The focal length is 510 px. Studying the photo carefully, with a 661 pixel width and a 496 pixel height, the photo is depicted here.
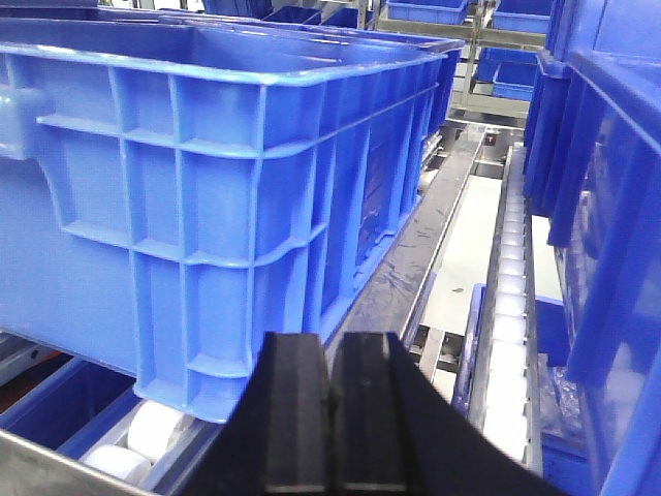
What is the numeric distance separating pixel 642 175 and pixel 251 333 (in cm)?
19.7

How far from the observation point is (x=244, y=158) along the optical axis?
0.647 ft

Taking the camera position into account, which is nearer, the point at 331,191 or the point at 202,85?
the point at 202,85

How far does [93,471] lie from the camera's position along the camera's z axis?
23.4 cm

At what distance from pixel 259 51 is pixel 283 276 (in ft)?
1.44

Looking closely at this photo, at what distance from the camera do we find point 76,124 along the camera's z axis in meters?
0.22

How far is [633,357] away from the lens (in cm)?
23.1

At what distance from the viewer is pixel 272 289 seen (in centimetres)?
24.7

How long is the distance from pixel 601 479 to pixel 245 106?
0.705 ft

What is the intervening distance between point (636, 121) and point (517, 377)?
188 mm

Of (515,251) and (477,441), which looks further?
(515,251)

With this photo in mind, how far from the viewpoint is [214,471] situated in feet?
0.23

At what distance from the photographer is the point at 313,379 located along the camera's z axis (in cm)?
9.4

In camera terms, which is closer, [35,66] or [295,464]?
[295,464]

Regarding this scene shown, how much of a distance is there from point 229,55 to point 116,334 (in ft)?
1.48

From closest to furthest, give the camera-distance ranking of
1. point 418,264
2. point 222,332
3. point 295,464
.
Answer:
1. point 295,464
2. point 222,332
3. point 418,264

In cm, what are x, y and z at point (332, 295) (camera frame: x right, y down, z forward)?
(0.1, 4.3, 35.3)

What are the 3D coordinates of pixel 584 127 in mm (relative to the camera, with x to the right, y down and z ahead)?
(203, -84, 418)

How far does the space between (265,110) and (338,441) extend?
141 millimetres

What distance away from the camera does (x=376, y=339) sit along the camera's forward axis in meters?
0.11

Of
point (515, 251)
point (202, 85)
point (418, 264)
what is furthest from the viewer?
point (515, 251)

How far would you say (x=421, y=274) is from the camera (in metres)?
0.41

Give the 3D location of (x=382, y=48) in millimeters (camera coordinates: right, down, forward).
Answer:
(57, -202, 569)
